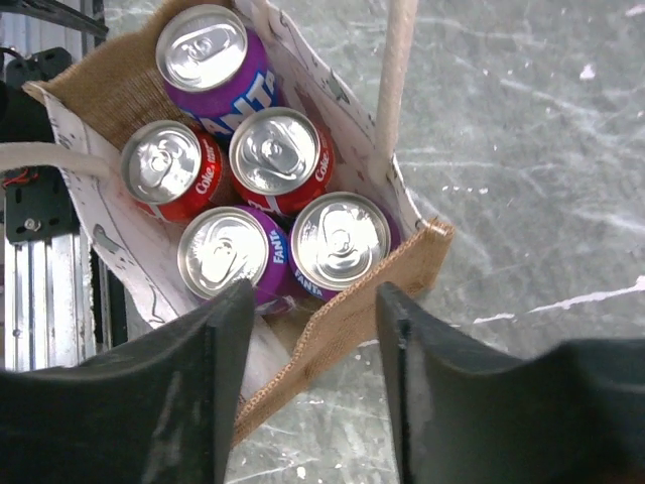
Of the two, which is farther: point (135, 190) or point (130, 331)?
point (130, 331)

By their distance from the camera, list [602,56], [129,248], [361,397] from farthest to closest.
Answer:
[602,56] > [361,397] > [129,248]

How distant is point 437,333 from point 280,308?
18.9 cm

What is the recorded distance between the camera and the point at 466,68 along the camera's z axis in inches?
13.68

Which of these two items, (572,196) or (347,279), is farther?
(572,196)

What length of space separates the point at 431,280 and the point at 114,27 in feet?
1.36

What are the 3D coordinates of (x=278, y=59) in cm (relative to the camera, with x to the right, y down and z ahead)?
(-3.1, -10.8, 23.9)

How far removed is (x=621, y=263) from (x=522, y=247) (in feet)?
0.23

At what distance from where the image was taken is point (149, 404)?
5.9 cm

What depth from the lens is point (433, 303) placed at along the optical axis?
0.31 m

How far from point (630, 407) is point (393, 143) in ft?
0.50

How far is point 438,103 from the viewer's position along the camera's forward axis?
345 millimetres

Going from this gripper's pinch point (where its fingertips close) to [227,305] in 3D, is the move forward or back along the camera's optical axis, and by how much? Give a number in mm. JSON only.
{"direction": "back", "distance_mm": 39}

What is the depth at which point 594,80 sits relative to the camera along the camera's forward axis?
32.8 cm

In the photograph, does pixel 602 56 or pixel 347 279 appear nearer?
pixel 347 279

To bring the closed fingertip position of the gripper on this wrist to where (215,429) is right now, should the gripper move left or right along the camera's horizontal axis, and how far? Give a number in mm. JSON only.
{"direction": "left", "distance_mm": 24}

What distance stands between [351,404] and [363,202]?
17.2 cm

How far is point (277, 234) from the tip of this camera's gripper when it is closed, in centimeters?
8.7

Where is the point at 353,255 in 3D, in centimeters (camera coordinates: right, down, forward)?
(1.2, 0.9, 21.0)

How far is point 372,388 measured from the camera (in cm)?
30.6

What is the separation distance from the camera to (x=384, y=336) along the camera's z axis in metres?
0.13

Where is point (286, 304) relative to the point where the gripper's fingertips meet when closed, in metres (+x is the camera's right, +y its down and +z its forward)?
(-0.027, 0.028, 0.123)

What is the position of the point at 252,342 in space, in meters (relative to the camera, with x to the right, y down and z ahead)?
(-0.051, 0.067, 0.259)

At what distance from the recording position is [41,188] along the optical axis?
0.37 metres

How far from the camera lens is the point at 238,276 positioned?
219mm

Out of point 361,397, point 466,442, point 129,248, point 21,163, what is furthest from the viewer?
point 361,397

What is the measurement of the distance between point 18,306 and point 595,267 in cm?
49.6
